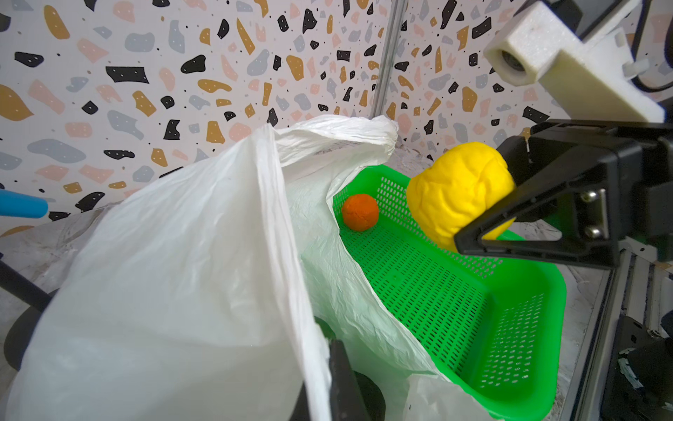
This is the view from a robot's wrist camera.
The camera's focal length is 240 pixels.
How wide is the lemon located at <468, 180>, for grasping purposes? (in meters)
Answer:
0.04 m
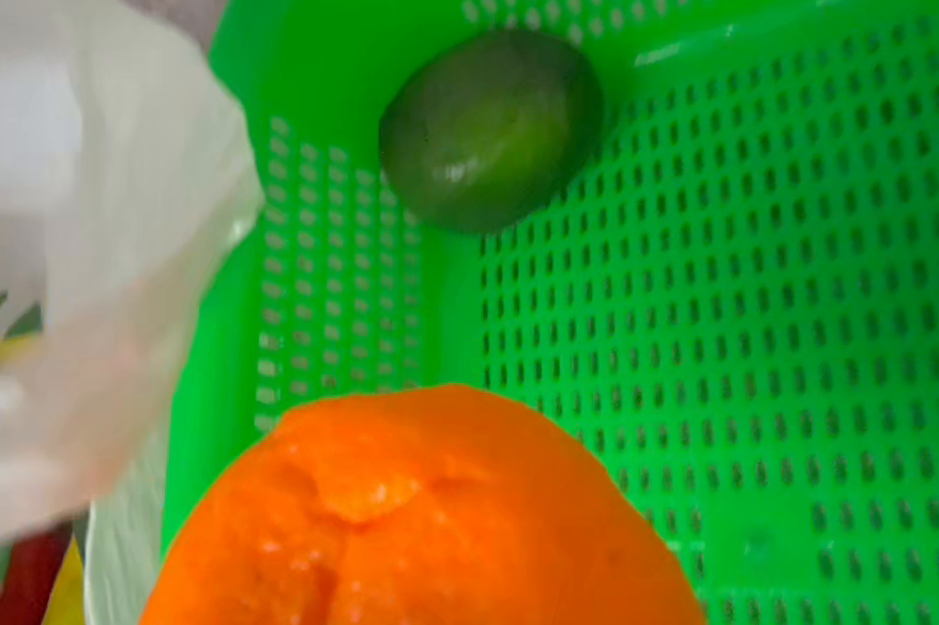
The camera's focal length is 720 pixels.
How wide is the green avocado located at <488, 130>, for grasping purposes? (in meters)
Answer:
0.07 m
